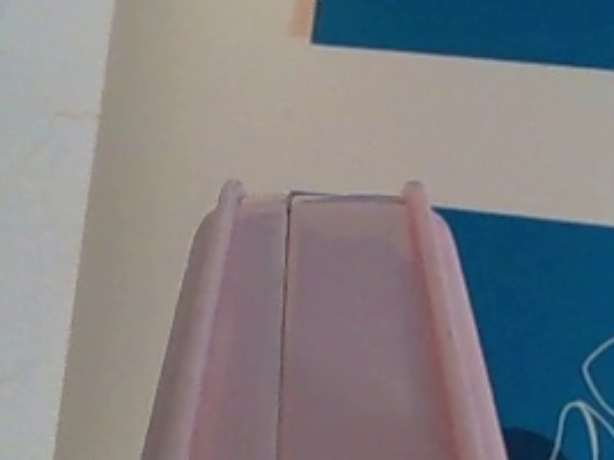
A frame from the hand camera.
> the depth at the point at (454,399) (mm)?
82 mm
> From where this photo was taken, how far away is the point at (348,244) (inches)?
4.1 in
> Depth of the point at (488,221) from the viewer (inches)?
26.0 in
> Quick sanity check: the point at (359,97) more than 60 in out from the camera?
No
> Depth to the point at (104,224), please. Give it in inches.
27.5 in
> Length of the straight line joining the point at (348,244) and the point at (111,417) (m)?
0.614 m
